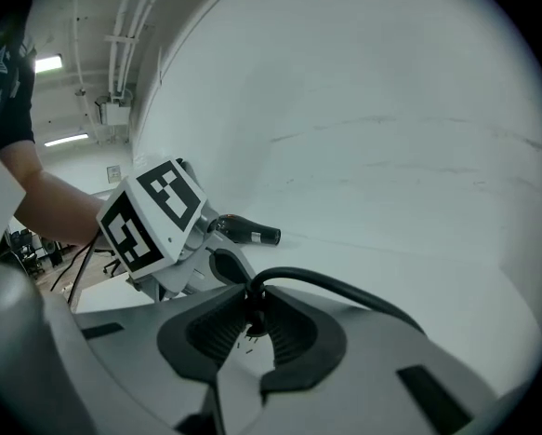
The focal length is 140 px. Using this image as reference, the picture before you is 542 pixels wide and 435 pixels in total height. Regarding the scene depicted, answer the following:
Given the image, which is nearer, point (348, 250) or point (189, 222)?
point (189, 222)

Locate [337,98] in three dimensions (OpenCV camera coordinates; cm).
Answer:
(16.7, -29.0, 27.1)

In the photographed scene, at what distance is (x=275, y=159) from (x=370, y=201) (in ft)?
0.950

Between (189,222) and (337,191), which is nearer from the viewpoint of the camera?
(189,222)

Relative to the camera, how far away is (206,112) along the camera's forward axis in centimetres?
55.0

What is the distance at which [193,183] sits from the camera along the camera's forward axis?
0.128 metres

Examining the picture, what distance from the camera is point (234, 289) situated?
0.095 m

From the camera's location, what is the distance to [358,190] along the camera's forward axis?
1.023 ft

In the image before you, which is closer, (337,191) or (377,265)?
(377,265)

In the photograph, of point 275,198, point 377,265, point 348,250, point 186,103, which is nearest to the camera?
point 377,265

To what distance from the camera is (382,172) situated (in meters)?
0.270

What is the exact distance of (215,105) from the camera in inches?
19.95

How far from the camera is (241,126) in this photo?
1.513 ft

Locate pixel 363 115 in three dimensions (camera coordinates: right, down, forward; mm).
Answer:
(215, -234, 254)

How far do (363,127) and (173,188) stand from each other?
0.383 m

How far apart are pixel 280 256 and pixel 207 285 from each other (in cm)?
23.8

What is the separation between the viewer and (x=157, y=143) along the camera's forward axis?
1144 mm

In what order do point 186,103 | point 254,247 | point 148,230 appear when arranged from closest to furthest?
point 148,230 < point 254,247 < point 186,103

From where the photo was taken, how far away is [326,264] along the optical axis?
0.290m

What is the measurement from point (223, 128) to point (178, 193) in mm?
558

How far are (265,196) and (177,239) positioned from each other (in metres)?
0.412

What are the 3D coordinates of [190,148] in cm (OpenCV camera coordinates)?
(-48.0, -41.8, 71.9)

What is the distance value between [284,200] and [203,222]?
13.38 inches
